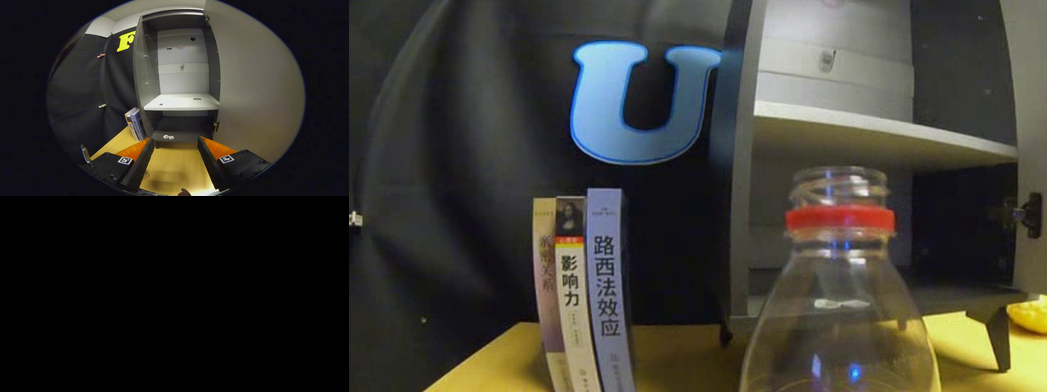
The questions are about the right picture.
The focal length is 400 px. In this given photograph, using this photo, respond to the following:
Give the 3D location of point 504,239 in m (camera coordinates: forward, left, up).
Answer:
(0.702, 0.391, -0.077)

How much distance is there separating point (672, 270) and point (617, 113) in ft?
1.167

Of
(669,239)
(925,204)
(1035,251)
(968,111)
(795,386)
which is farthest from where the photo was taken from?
(669,239)

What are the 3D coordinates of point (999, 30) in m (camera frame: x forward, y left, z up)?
(0.378, -0.376, 0.286)

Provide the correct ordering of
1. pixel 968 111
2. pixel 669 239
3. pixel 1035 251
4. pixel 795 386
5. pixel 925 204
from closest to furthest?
pixel 795 386, pixel 1035 251, pixel 968 111, pixel 925 204, pixel 669 239

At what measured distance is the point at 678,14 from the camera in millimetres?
785

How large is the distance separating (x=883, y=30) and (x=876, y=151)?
38.5cm

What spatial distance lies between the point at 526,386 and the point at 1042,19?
2.778 feet

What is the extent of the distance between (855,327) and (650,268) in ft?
2.184

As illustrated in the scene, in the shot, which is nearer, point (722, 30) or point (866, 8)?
point (866, 8)

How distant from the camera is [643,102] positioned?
75.7 centimetres

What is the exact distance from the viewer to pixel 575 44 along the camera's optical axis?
0.757 meters

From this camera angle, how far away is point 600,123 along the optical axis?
29.38 inches

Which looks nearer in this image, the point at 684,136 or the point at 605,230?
the point at 605,230

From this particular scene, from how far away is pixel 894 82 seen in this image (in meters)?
0.620

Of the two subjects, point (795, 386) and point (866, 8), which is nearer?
point (795, 386)

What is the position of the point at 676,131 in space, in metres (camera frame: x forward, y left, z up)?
(0.756, 0.048, 0.141)

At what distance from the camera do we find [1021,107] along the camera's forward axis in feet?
1.131

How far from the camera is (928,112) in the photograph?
1.842 feet

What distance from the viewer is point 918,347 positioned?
0.275 ft

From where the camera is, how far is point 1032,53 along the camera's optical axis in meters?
0.316

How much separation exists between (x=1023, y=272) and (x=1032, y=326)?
0.869 ft

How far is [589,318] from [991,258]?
0.492 m
